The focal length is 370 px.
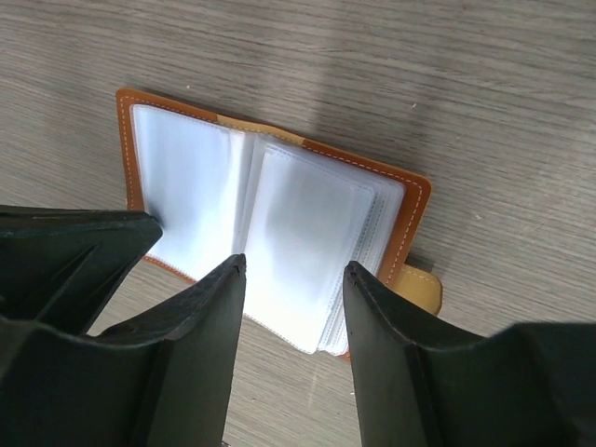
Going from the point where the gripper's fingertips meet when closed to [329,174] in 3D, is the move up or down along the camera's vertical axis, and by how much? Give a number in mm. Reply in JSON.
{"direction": "up", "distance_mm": 38}

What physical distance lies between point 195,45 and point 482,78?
0.124 meters

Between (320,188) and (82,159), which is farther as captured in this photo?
(82,159)

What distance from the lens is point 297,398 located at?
0.230 m

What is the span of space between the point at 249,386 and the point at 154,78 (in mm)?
196

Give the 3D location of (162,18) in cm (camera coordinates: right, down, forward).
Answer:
(-6.4, -9.5, 16.8)

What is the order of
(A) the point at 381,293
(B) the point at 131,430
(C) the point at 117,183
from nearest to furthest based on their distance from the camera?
(B) the point at 131,430 → (A) the point at 381,293 → (C) the point at 117,183

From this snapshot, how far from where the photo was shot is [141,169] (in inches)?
7.78

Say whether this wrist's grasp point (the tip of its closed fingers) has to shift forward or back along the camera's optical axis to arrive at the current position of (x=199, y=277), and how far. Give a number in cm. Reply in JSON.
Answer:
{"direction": "forward", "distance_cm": 6.1}

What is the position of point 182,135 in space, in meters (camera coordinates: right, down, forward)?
(-0.057, -0.043, 0.178)

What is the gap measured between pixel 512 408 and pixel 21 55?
27.3cm

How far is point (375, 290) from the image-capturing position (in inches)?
4.26

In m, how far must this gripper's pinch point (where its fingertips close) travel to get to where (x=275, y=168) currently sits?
0.045

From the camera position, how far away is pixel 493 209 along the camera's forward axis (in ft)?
0.485

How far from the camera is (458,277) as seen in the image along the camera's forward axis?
0.537 ft

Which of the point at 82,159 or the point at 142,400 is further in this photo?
the point at 82,159

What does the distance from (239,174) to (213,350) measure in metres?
0.095

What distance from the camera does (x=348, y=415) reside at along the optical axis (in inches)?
8.67

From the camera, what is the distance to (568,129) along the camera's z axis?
129 millimetres

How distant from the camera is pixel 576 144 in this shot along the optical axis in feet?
0.426

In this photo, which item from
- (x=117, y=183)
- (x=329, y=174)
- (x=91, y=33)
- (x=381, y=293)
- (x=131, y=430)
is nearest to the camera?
(x=131, y=430)

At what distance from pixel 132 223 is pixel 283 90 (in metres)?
0.103

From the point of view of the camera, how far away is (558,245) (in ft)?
0.472

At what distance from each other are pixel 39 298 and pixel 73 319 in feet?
0.066

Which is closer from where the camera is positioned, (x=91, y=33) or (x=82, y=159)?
(x=91, y=33)

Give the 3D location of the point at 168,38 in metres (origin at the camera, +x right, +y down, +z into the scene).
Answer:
(-0.062, -0.087, 0.171)

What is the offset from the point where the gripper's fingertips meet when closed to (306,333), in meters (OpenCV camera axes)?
(0.007, 0.037, 0.033)
